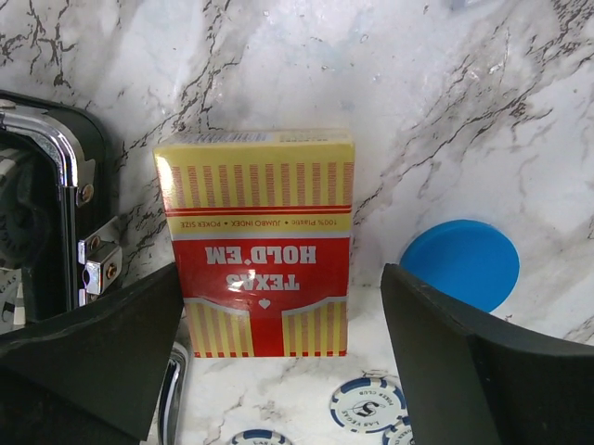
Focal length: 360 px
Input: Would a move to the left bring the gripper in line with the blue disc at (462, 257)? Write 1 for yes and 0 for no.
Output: 0
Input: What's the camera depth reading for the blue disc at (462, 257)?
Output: approx. 15.2 centimetres
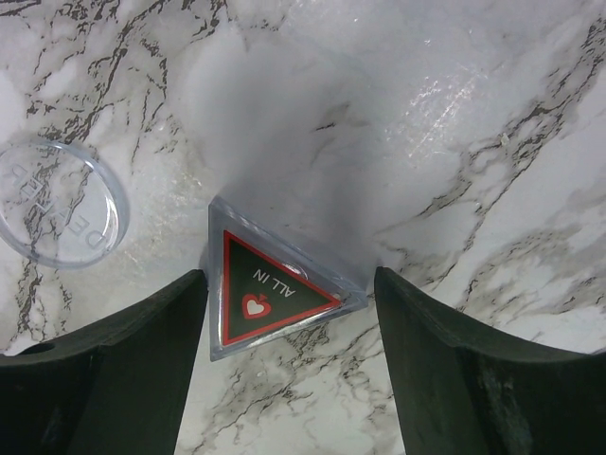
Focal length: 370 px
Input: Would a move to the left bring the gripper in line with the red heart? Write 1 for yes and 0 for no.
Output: 1
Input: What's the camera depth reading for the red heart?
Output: approx. 14.7 centimetres
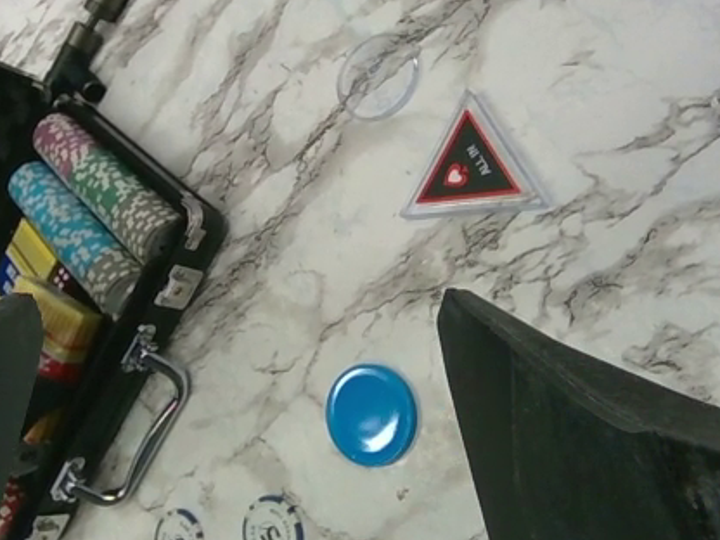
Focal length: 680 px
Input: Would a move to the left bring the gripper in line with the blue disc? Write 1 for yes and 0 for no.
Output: 0
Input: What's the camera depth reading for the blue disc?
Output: approx. 34.3 centimetres
